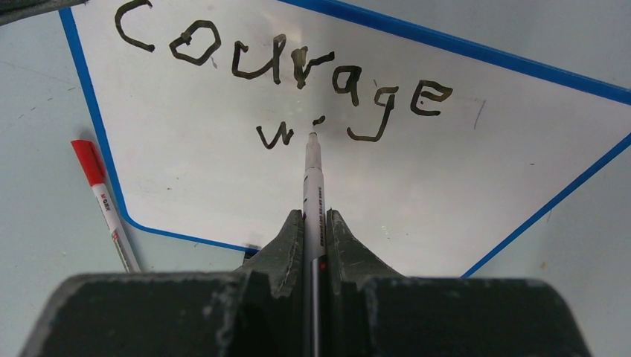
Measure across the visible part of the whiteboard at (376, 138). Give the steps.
Physical size ≈ 29.9 cm
Opposite edges: (85, 94), (593, 172)
Size in the image = √((593 - 85)² + (172 - 94)²) = 514 px
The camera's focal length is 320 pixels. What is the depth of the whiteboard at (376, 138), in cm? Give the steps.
Depth = focal length · physical size / size in the image = 320 · 29.9 / 514 = 18.6 cm
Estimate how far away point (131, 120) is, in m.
0.186
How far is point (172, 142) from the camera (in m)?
0.197
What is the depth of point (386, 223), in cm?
24.6
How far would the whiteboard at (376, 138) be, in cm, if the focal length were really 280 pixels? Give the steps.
Depth = focal length · physical size / size in the image = 280 · 29.9 / 514 = 16.3 cm
